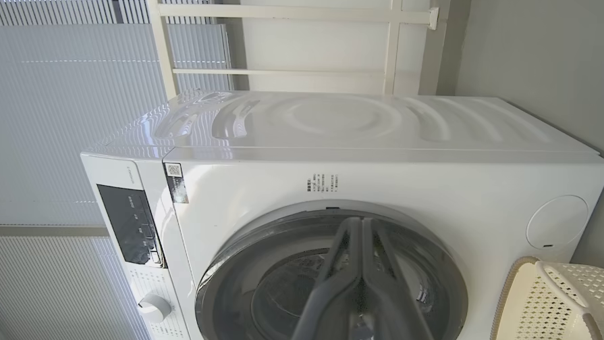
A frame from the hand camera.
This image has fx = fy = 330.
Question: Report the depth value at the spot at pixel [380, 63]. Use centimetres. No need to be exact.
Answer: 121

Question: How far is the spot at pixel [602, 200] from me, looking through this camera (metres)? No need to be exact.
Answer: 0.48

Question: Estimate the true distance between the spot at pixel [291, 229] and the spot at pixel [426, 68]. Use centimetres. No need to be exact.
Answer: 96

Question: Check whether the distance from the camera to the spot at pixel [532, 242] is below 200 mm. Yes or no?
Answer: No

